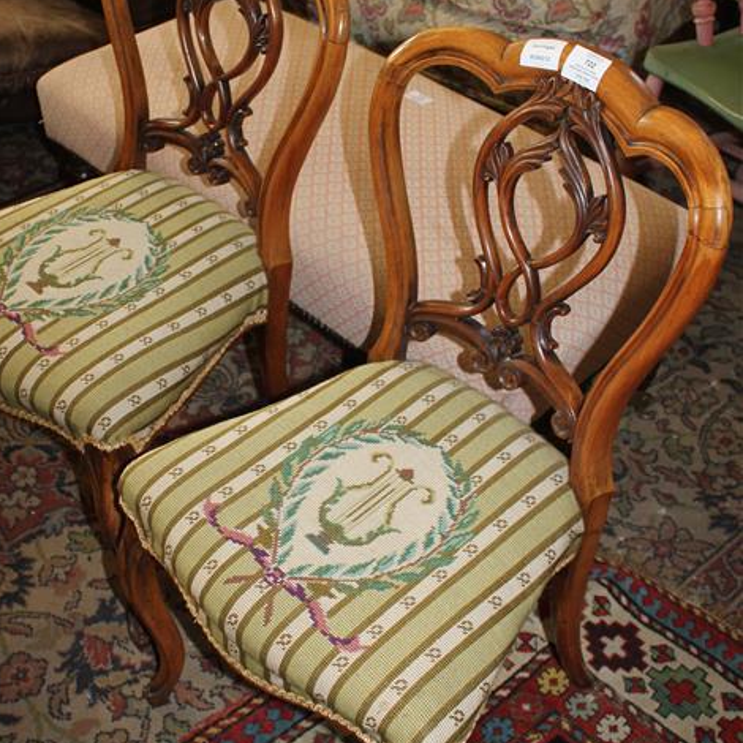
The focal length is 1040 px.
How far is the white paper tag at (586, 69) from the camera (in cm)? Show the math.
Edges: (565, 58), (603, 76)
Real size ≈ 3.9 cm
Apparent size = √((603 - 565)² + (76 - 58)²) = 42 px
Distance = focal length · real size / apparent size = 1040 · 3.9 / 42 = 96.6 cm
